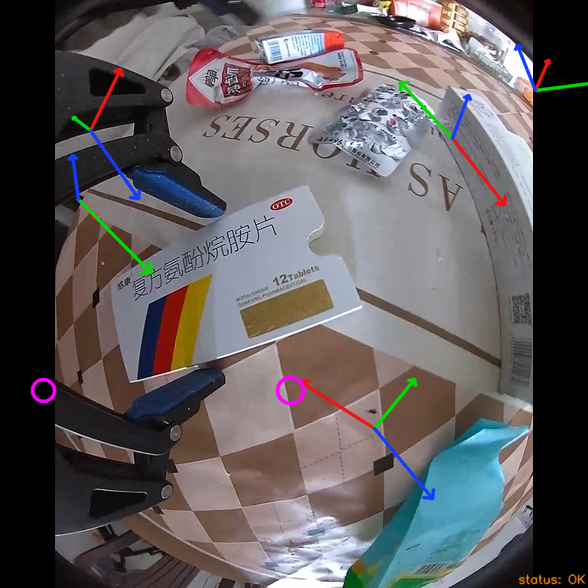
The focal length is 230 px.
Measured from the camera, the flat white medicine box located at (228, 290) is 10.7 cm away.
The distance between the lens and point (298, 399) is 12.4 cm.
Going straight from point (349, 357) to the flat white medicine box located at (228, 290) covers 7.8 cm.
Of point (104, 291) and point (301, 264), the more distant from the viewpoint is point (104, 291).
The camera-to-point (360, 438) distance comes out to 11.5 cm.
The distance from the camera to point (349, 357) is 12.5 cm.
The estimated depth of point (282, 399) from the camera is 12.5 cm.
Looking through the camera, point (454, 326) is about 11.7 cm away.
